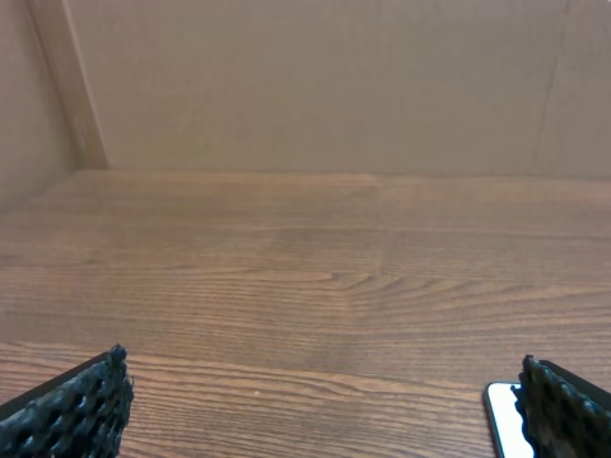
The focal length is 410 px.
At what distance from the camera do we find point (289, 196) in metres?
0.572

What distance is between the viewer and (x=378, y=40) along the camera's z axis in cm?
53.4

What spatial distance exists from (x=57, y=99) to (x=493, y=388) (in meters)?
0.734

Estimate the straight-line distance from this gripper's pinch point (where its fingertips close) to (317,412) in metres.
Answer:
0.204

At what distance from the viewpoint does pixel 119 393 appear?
94 mm

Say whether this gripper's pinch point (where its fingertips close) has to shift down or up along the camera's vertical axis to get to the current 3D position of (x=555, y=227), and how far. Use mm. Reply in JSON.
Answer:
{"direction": "up", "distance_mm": 36}

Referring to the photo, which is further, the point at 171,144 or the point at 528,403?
the point at 171,144

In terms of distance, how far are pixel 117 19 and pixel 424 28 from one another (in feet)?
1.405

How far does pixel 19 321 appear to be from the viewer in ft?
1.282

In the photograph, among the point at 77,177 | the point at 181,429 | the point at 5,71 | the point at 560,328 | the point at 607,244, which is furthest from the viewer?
the point at 77,177

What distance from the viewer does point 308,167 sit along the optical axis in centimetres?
64.0

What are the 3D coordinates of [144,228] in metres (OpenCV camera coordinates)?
(-0.201, -0.001, 0.529)

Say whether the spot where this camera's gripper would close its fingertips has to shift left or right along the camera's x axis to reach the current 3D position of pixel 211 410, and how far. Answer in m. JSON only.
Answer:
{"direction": "left", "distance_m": 0.069}

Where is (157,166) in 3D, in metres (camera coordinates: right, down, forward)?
(-0.245, -0.105, 0.699)

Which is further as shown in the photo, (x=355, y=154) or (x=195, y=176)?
(x=195, y=176)

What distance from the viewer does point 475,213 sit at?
1.613ft

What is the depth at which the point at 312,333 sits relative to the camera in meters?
0.342

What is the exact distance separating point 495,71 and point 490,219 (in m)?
0.199

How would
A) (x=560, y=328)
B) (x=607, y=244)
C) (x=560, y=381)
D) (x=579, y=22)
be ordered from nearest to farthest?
(x=560, y=381) → (x=560, y=328) → (x=607, y=244) → (x=579, y=22)

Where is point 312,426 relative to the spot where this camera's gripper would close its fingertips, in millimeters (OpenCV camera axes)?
(0, 96, 175)

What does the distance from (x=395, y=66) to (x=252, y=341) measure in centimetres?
40.4

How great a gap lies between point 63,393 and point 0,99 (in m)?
0.677

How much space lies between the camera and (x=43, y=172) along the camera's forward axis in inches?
26.38

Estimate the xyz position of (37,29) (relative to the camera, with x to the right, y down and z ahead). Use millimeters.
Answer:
(-398, -297, 634)

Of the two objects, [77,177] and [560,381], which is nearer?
[560,381]

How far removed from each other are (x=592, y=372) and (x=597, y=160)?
0.381 meters

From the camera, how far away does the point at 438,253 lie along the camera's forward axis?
0.424 m
